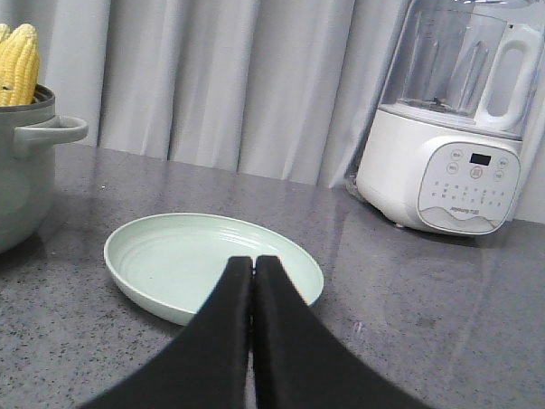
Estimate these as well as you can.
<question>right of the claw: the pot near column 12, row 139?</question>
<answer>no</answer>
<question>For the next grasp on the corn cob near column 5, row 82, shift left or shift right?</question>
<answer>The lateral correction needed for the corn cob near column 5, row 82 is to the left.</answer>
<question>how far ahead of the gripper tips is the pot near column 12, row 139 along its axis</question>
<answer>The gripper's remaining advance to be level with the pot near column 12, row 139 is 22.8 cm.</answer>
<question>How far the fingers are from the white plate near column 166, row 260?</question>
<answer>The white plate near column 166, row 260 sits 32.2 cm from the gripper's fingertips.</answer>
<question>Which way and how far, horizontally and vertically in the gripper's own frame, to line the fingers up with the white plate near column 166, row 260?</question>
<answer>The alignment correction needed for the white plate near column 166, row 260 in the gripper frame is 8.2 cm left and 15.6 cm down.</answer>
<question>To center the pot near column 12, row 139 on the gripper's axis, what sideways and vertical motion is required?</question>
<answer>To line the gripper up with the pot near column 12, row 139 in its own frame, it should move 18.2 cm left and 2.4 cm down.</answer>
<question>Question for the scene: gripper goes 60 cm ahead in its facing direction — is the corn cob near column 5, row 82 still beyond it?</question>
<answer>no</answer>
